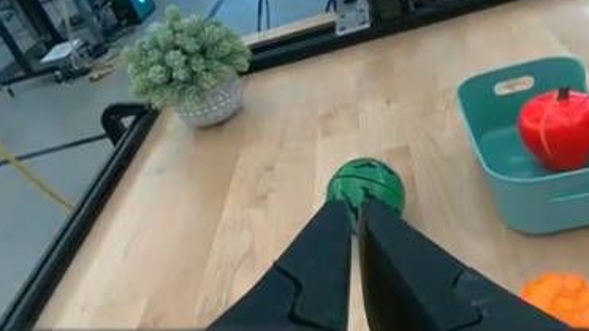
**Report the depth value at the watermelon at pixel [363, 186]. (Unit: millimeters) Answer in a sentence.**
The distance from the camera to the watermelon at pixel [363, 186] is 375mm.

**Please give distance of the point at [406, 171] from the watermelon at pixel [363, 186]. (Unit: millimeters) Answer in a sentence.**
The Euclidean distance from the point at [406, 171] to the watermelon at pixel [363, 186] measures 102mm.

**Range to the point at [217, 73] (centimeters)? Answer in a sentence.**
The estimated depth of the point at [217, 73] from the camera is 61.0cm.

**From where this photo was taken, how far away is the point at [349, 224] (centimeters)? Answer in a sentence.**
Measured from the camera, the point at [349, 224] is 9.4cm away.

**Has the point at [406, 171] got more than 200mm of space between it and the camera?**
yes

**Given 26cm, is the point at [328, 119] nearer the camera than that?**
no

